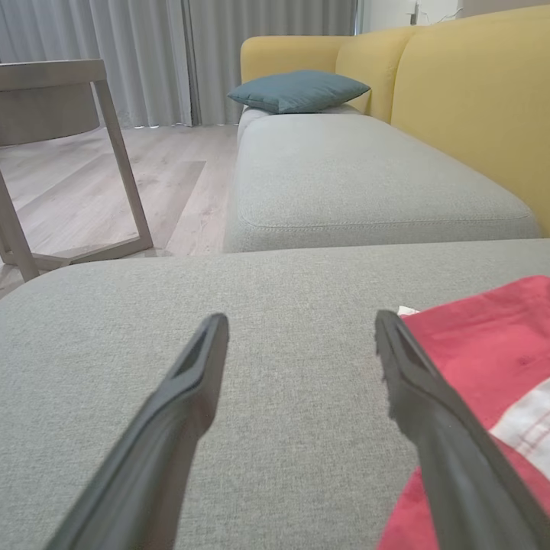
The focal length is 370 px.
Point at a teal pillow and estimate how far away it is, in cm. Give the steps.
Position in the image: (304, 90)
Endpoints: (228, 95), (369, 88)
Apparent size = sqrt((369 - 228)^2 + (95 - 88)^2) = 141 px
Real size ≈ 65.1 cm
Depth = focal length * real size / apparent size = 370 * 65.1 / 141 = 170.8 cm
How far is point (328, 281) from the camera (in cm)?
36.9
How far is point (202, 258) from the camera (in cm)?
44.3
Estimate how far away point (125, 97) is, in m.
3.286
